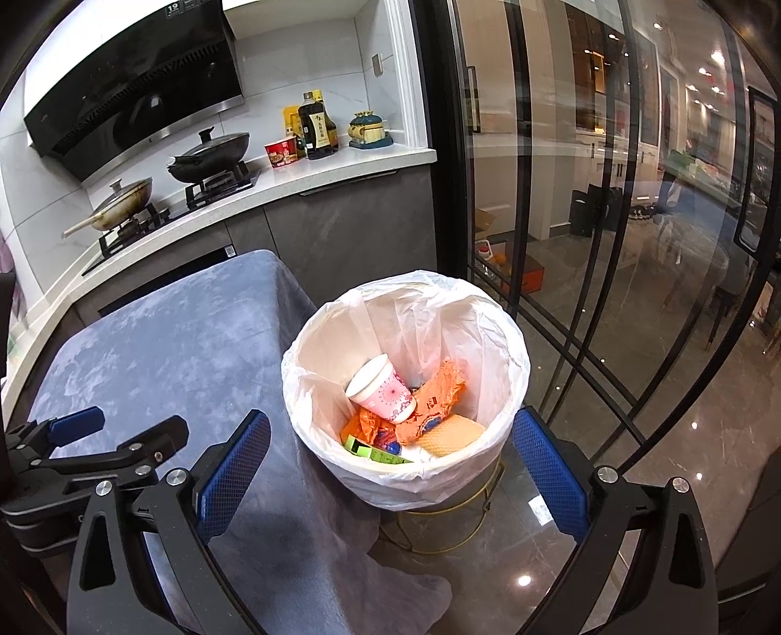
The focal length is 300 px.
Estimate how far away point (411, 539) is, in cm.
74.0
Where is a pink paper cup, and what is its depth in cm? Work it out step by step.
Pixel: (383, 389)
Edge pixels: (361, 406), (401, 380)
Size in pixels = √((401 - 361)² + (406 - 380)²) = 48 px
Actual size ≈ 6.7 cm
Distance = focal length × actual size / size in pixels = 300 × 6.7 / 48 = 41.9 cm
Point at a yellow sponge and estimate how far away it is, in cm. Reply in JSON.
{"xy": [452, 433], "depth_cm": 35.2}
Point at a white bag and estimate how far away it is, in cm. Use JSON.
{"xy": [488, 323], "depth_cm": 33.6}
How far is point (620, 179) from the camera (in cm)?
34.1
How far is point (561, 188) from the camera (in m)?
0.483
